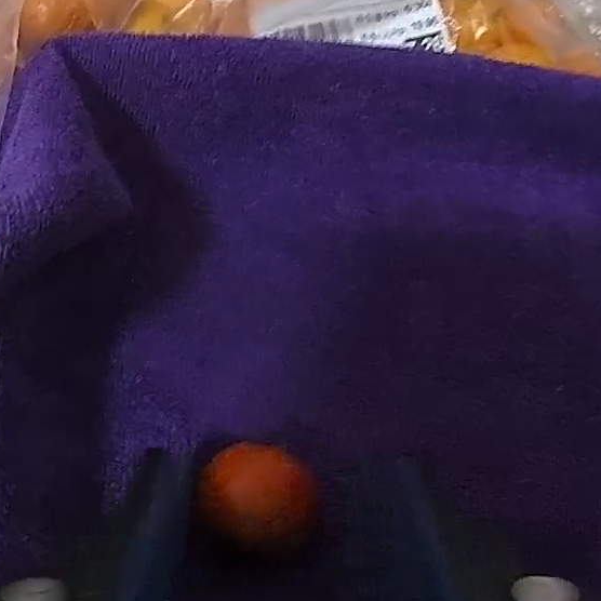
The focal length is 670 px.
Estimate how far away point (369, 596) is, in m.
0.128
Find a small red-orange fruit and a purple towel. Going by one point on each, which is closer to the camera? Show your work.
Small red-orange fruit: at (259, 501), depth: about 11.8 cm
Purple towel: at (463, 252), depth: about 17.7 cm
Comparison: 11.8 < 17.7
Closer: small red-orange fruit
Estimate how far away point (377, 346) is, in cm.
15.9
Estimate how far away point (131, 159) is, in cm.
16.3
